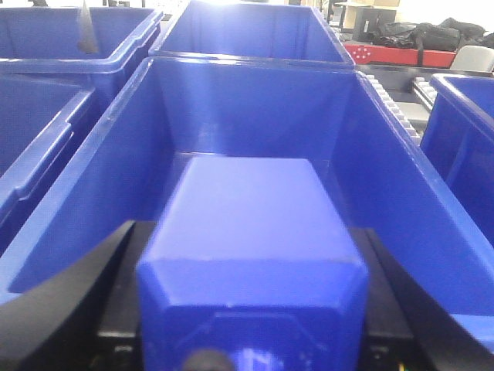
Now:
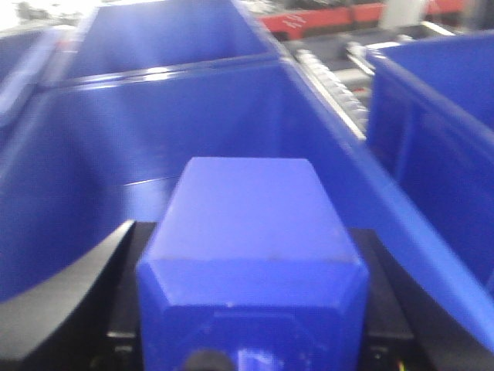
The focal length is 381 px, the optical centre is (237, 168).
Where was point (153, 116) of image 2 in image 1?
[231, 96]
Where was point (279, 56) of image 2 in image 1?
[354, 67]
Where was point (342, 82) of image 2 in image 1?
[402, 112]
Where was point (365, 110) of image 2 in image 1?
[419, 137]
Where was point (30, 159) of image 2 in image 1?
[134, 103]
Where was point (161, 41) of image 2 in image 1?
[242, 41]
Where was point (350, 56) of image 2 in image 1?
[415, 89]
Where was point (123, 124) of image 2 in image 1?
[204, 98]
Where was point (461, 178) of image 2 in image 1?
out of view
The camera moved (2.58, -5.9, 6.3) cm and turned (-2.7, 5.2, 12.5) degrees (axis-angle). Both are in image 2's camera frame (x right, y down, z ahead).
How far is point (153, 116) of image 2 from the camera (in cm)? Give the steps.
Same point in image 1: (231, 96)
Lens distortion: small
With the camera's turn undone = (231, 96) rotated by (2.7, -5.2, -12.5) degrees = (179, 84)
Disparity in y = 84 - 116 = -32 px
Pixels from centre = 84 - 168 = -84 px
Depth = (focal length * move down - pixels from centre * move ahead) / disparity = (381 * (-5.9) - (-84) * 6.3) / (-32) = (-2247.9 - (-529.2)) / (-32) = -1718.7 / (-32) = 53.7 cm
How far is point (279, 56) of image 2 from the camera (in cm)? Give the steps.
Same point in image 1: (354, 67)
Lens distortion: small
With the camera's turn undone = (354, 67) rotated by (2.7, -5.2, -12.5) degrees = (293, 31)
Disparity in y = 31 - 56 = -25 px
Pixels from centre = 31 - 168 = -137 px
Depth = (focal length * move down - pixels from centre * move ahead) / disparity = (381 * (-5.9) - (-137) * 6.3) / (-25) = (-2247.9 - (-863.1)) / (-25) = -1384.8 / (-25) = 55.4 cm
